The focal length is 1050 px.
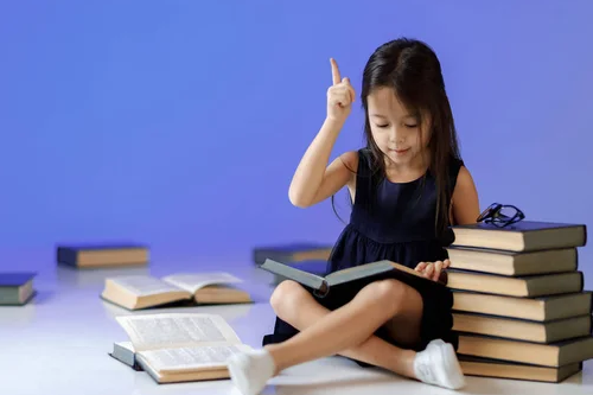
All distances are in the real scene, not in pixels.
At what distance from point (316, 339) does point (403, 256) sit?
0.53 m

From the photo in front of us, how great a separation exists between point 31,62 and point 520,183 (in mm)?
2928

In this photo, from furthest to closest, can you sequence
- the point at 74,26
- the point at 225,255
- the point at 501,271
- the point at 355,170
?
the point at 74,26 > the point at 225,255 > the point at 355,170 > the point at 501,271

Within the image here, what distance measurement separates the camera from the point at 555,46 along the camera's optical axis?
604cm

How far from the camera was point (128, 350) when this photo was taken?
2.77m

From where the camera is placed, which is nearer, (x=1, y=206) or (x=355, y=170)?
(x=355, y=170)

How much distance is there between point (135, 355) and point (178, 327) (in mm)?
180

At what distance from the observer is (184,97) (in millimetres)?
6474

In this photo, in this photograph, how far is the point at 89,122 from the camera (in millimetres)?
6252

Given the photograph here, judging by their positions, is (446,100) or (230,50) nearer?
(446,100)

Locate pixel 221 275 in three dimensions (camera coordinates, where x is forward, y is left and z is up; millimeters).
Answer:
(3967, 286, -297)

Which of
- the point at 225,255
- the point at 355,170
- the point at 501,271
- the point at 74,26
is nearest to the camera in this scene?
the point at 501,271

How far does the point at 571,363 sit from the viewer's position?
8.64ft

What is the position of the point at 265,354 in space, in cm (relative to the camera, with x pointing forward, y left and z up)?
(243, 7, -36)

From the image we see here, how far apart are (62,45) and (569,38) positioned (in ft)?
9.73

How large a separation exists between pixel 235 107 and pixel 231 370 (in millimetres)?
4220

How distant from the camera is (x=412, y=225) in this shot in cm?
298

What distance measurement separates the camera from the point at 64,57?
20.4 feet

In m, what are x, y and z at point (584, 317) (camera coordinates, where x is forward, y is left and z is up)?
(2.69, -0.74, -0.31)

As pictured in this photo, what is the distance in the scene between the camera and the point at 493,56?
6167 mm

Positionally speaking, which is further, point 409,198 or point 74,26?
point 74,26

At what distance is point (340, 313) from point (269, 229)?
368 cm

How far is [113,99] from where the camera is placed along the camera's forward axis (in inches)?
249
